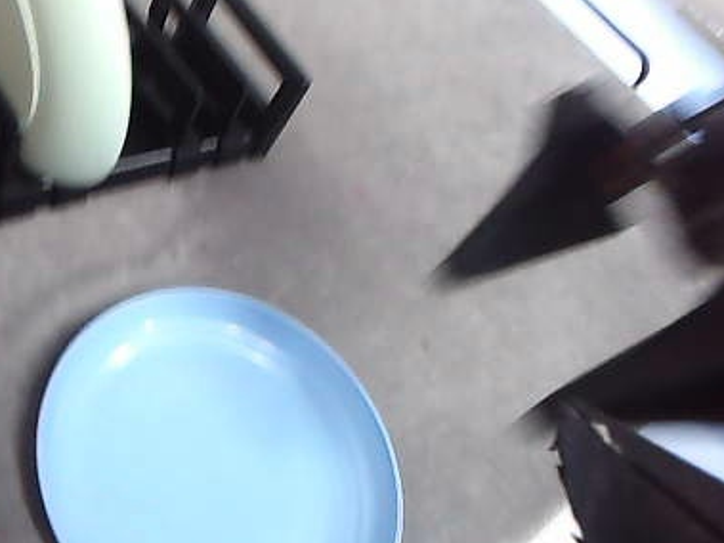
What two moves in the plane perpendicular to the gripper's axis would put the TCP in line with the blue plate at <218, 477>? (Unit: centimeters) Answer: 1.0 cm to the left; 21.3 cm down.
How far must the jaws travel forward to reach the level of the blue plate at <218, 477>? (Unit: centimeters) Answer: 27.6 cm.
